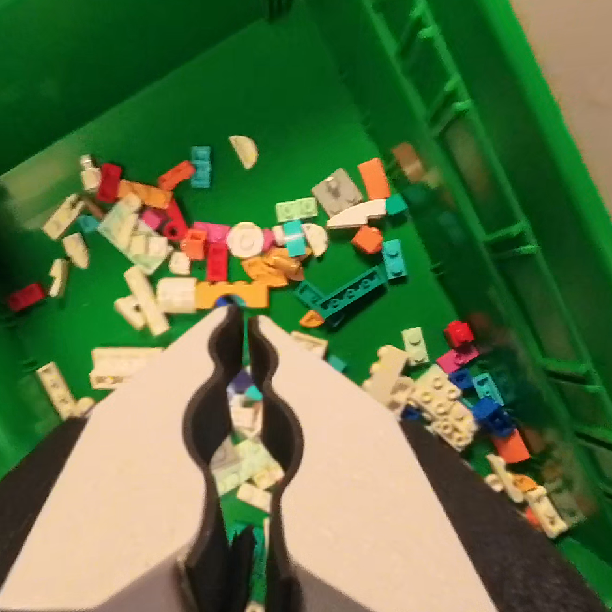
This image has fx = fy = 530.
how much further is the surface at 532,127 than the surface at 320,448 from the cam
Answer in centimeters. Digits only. 5.9
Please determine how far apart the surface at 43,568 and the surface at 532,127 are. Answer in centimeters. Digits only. 14.6
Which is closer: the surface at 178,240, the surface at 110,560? surface at 110,560
